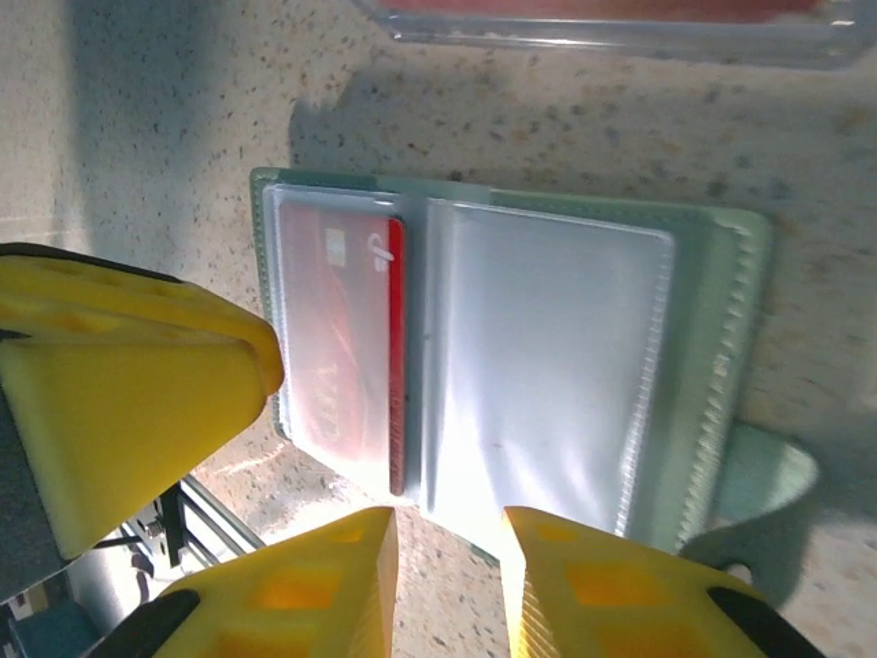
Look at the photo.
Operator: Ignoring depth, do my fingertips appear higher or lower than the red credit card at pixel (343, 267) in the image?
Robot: Lower.
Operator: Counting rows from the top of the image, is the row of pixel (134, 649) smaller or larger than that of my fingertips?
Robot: Larger.
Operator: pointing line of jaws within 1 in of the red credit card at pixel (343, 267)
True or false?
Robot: False.
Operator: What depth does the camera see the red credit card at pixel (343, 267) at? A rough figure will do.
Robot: 6 in.
